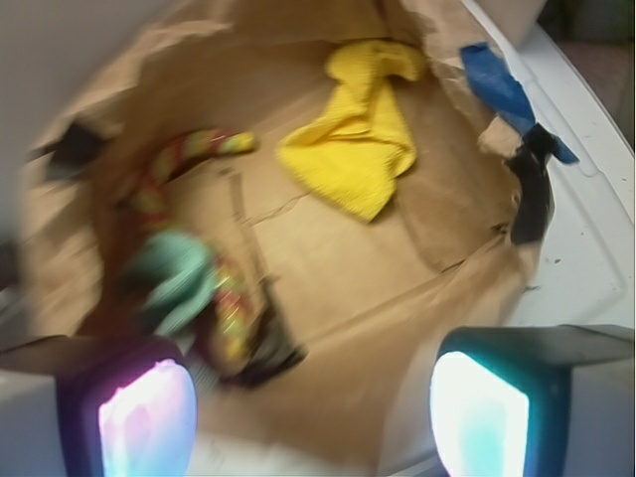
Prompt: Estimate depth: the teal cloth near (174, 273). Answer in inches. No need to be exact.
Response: 8 in.

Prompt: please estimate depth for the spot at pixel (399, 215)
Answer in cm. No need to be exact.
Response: 22 cm.

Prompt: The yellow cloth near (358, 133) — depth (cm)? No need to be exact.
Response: 22 cm.

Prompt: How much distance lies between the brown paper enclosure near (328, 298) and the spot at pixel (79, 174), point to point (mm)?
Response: 159 mm.

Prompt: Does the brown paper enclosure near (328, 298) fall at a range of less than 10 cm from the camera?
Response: No.

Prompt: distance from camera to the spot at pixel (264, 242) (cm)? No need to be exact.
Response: 23 cm.

